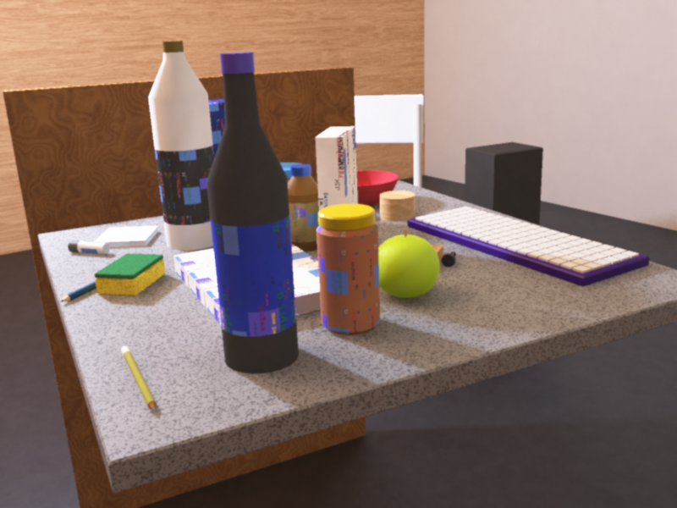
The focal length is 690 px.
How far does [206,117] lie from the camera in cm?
104.8

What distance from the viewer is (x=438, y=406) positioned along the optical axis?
2.062 metres

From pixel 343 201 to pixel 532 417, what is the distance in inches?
50.12

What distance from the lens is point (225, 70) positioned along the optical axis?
2.024 feet

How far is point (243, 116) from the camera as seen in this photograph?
62.6cm

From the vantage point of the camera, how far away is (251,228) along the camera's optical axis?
2.082 feet

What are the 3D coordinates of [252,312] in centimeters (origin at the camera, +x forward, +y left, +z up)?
(66.0, 8.2, -5.6)

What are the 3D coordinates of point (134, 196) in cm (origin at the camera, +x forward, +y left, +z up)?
(148.1, 43.6, 12.4)

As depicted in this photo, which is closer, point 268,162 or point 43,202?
point 268,162

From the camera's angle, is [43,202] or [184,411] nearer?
[184,411]

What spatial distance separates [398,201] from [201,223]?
33.3cm

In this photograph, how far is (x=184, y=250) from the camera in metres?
1.083

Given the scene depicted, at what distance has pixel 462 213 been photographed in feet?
3.800

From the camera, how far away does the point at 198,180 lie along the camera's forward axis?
1.056 m

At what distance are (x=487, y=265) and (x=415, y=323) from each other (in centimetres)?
22.0

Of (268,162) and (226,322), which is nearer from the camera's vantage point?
(268,162)

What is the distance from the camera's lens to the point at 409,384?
0.664 metres

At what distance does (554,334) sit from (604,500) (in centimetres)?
109.4

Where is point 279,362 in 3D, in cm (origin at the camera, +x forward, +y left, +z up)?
(68.3, 5.8, -10.7)

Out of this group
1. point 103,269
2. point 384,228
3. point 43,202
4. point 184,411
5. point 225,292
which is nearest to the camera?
point 184,411

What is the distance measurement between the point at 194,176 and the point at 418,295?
416mm

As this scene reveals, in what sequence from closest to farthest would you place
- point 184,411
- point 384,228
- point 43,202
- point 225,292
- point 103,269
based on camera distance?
point 184,411 < point 225,292 < point 103,269 < point 384,228 < point 43,202

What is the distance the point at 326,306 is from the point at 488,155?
5.773 feet
